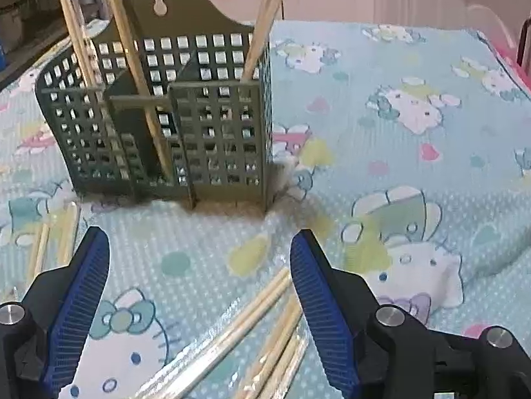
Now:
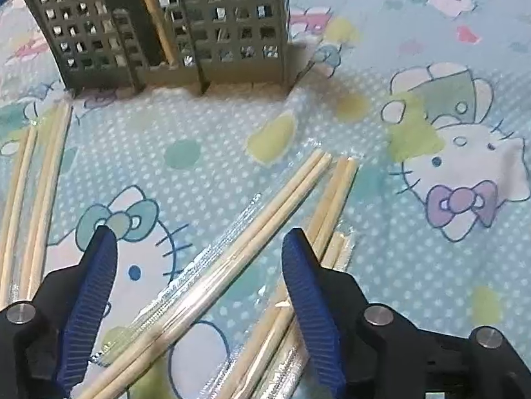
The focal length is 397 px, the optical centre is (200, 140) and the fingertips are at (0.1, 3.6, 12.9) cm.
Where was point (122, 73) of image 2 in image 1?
[124, 184]
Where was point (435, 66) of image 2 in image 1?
[393, 190]
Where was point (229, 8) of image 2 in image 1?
[219, 143]
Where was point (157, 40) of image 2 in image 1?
[157, 160]
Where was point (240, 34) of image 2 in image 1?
[227, 163]
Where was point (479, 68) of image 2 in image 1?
[432, 190]
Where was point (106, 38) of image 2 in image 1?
[113, 154]
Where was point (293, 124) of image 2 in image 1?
[267, 244]
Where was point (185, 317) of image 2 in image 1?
[176, 393]
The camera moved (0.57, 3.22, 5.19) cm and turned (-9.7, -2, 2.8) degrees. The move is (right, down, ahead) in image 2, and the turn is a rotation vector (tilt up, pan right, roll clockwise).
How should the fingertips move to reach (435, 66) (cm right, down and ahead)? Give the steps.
In image 1: (393, 190)
Lens distortion: too large to triangulate
Depth ≈ 22.5 cm
Right of the camera ≈ 15.5 cm
Down from the camera ≈ -4.9 cm
Offset = (right, down, depth) − fingertips = (15.5, -4.9, 22.5) − (0.1, 3.6, 12.9) = (15.4, -8.5, 9.6) cm
If I closed now, would that point be between the fingertips? no
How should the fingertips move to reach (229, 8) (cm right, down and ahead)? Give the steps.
In image 1: (219, 143)
Lens distortion: too large to triangulate
Depth ≈ 22.6 cm
Right of the camera ≈ 1.7 cm
Down from the camera ≈ -7.8 cm
Offset = (right, down, depth) − fingertips = (1.7, -7.8, 22.6) − (0.1, 3.6, 12.9) = (1.6, -11.4, 9.7) cm
If I closed now, would that point be between the fingertips? no
